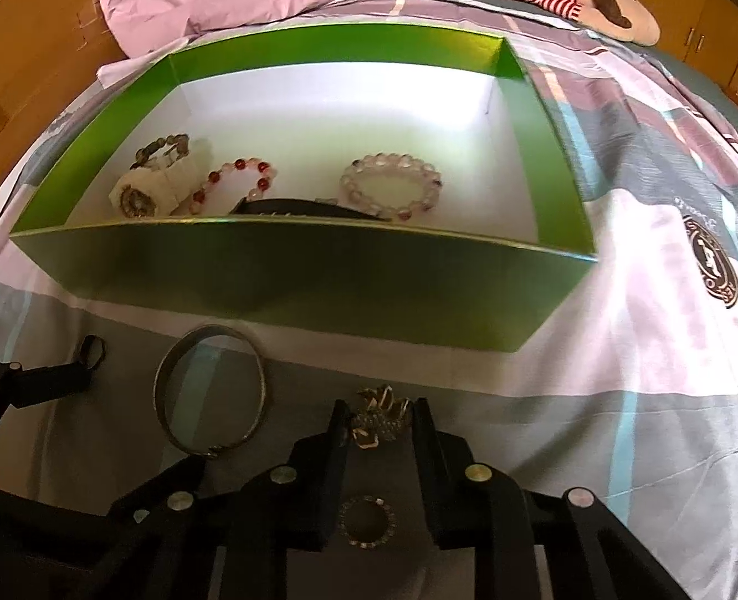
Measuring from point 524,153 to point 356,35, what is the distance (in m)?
0.15

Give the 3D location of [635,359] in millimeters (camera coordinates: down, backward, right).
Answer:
(28, -132, 135)

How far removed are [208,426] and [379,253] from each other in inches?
4.19

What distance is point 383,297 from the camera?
0.378 ft

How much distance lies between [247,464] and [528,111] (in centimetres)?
20.8

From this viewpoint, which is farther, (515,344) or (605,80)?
(605,80)

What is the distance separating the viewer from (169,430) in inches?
5.10

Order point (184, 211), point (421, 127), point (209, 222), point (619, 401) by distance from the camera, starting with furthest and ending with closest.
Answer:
point (421, 127) → point (184, 211) → point (619, 401) → point (209, 222)

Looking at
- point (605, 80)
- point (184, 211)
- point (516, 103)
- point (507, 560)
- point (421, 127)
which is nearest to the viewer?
point (507, 560)

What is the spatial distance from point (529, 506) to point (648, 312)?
150 millimetres

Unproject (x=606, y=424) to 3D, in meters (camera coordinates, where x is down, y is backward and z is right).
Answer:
(0.055, -0.119, 0.107)

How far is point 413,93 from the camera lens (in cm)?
22.9

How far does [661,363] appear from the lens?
13.0 cm

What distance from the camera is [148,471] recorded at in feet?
0.39

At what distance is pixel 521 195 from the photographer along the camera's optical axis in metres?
0.15

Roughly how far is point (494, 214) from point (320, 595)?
0.20 metres

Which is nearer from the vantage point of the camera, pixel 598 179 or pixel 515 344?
pixel 515 344

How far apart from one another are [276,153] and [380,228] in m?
0.17

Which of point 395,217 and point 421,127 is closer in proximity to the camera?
point 395,217

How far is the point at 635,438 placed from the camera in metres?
0.12

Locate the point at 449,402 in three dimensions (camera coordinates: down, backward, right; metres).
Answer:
(0.041, -0.132, 0.033)

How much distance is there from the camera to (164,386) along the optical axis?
14.0cm

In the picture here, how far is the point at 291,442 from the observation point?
0.415 feet
